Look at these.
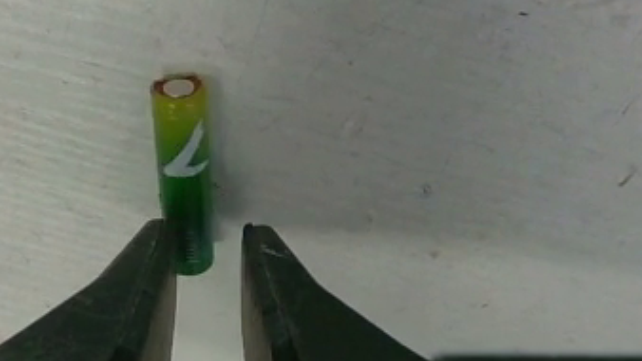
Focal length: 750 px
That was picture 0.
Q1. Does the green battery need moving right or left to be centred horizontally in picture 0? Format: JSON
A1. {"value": "right"}

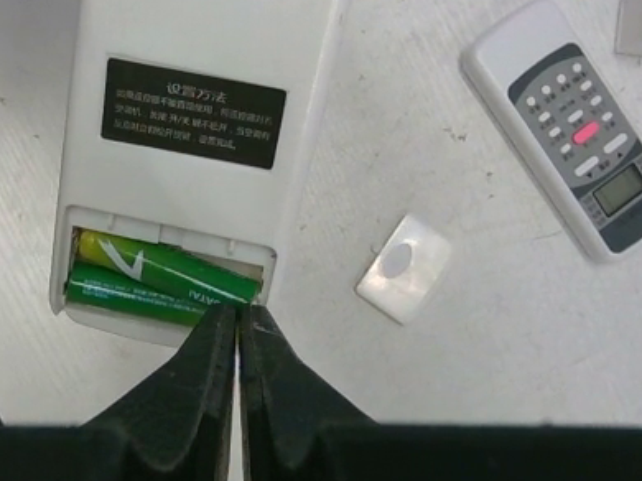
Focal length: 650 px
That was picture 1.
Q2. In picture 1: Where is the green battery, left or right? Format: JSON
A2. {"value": "left"}

